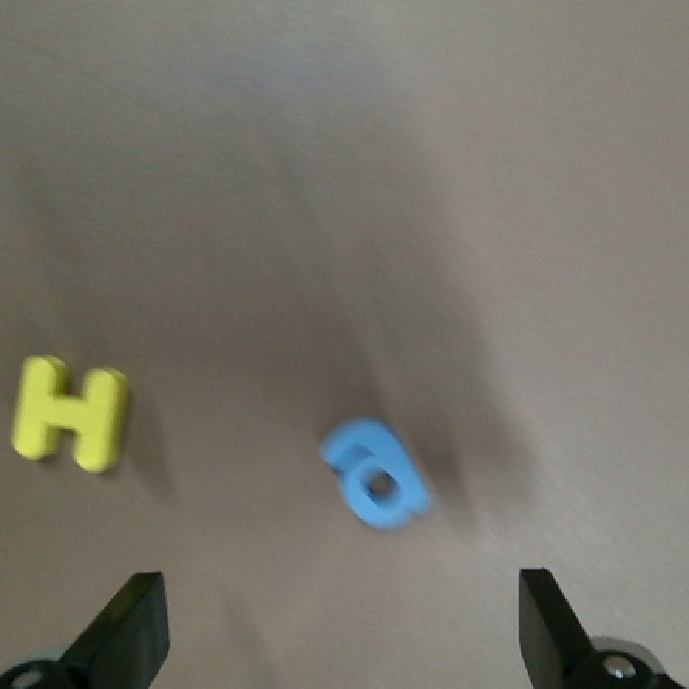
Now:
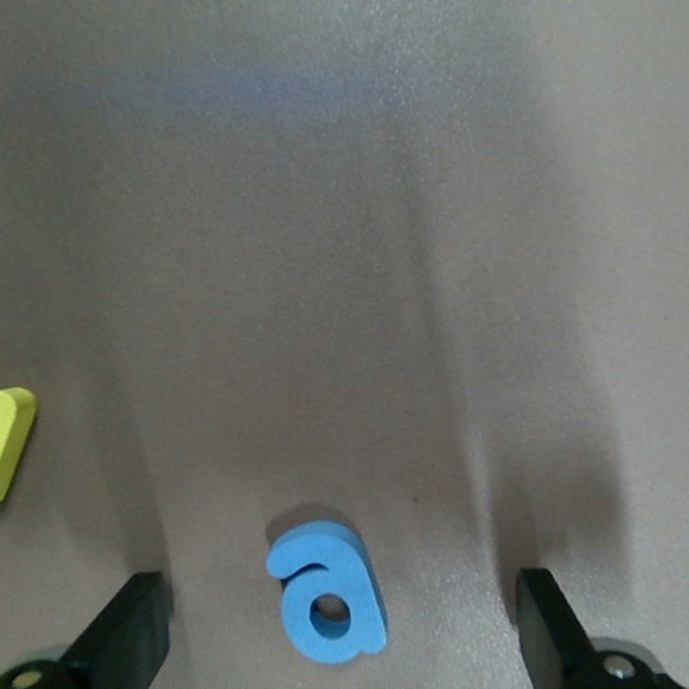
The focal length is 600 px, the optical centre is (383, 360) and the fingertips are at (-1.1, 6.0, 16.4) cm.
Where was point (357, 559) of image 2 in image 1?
[394, 442]
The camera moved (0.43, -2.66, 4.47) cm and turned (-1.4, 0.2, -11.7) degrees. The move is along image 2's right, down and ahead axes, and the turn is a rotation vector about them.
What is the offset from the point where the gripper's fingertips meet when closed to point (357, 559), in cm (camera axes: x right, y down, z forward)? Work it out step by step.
Match in image 1: (394, 442)
Lens distortion: small
With the camera's turn undone = (394, 442) rotated by (1.4, -0.2, 11.7) degrees = (377, 428)
Disparity in y = 428 - 559 = -131 px
Pixels from centre = 428 - 360 = 68 px
Depth = (focal length * move down - pixels from centre * move ahead) / disparity = (600 * (-2.66) - 68 * 4.47) / (-131) = (-1596 - 303.96) / (-131) = -1899.96 / (-131) = 14.5 cm
Right of the camera = (x - centre x) * depth / focal length = (357 - 383) * 14.5 / 600 = -0.6 cm
Down from the camera = (y - centre y) * depth / focal length = (559 - 360) * 14.5 / 600 = 4.8 cm
From the fingertips = (right, down, depth) - fingertips = (-0.6, 4.8, 14.5) - (-1.1, 6.0, 16.4) = (0.5, -1.2, -1.9) cm
Between the fingers? maybe
